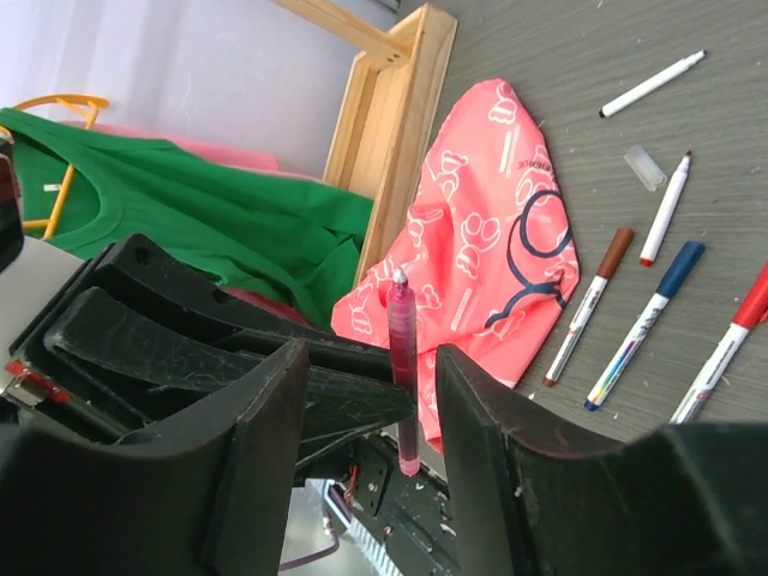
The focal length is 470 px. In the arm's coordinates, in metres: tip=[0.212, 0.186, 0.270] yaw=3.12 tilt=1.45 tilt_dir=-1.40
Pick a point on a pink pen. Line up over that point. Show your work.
Pink pen: at (401, 299)
Going straight down, the gripper lands at: (744, 431)
Gap right in the image ≈ 0.012 m, after correcting for the viewing angle (in raw pixels, the point is left of the landing spot)
Gap up in the image ≈ 0.013 m
Image right, in the arm's axes = (cos(yaw), sin(yaw)) = (cos(3.12), sin(3.12)) = (-1.000, 0.022)
Image up, in the arm's axes = (-sin(yaw), cos(yaw)) = (-0.022, -1.000)
Move = gap right × image right + gap up × image up = 0.012 × (-1.000, 0.022) + 0.013 × (-0.022, -1.000) = (-0.012, -0.013) m
Goal = tip + move = (0.212, 0.186) + (-0.012, -0.013) = (0.200, 0.173) m
Length of the move = √((-0.012)² + (-0.013)²) = 0.018 m
Lined up already (within 0.02 m)? 0.018 < 0.02, so yes
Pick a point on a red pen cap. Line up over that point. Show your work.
Red pen cap: at (753, 312)
Going straight down, the gripper lands at: (744, 431)
Gap right in the image ≈ 0.030 m
Gap up in the image ≈ 0.064 m
Image right, in the arm's axes = (cos(yaw), sin(yaw)) = (cos(3.12), sin(3.12)) = (-1.000, 0.022)
Image up, in the arm's axes = (-sin(yaw), cos(yaw)) = (-0.022, -1.000)
Move = gap right × image right + gap up × image up = 0.030 × (-1.000, 0.022) + 0.064 × (-0.022, -1.000) = (-0.031, -0.063) m
Goal = tip + move = (0.212, 0.186) + (-0.031, -0.063) = (0.181, 0.123) m
Length of the move = √((-0.031)² + (-0.063)²) = 0.070 m
Lined up already (within 0.02 m)? 0.070 ≥ 0.02, so no
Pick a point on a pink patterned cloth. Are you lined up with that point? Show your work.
Pink patterned cloth: at (484, 249)
Going straight down, the gripper lands at: (744, 431)
Gap right in the image ≈ -0.147 m
Gap up in the image ≈ 0.190 m
Image right, in the arm's axes = (cos(yaw), sin(yaw)) = (cos(3.12), sin(3.12)) = (-1.000, 0.022)
Image up, in the arm's axes = (-sin(yaw), cos(yaw)) = (-0.022, -1.000)
Move = gap right × image right + gap up × image up = -0.147 × (-1.000, 0.022) + 0.190 × (-0.022, -1.000) = (0.143, -0.193) m
Goal = tip + move = (0.212, 0.186) + (0.143, -0.193) = (0.355, -0.007) m
Length of the move = √(0.143² + (-0.193)²) = 0.240 m
Lined up (within 0.02 m)? 0.240 ≥ 0.02, so no
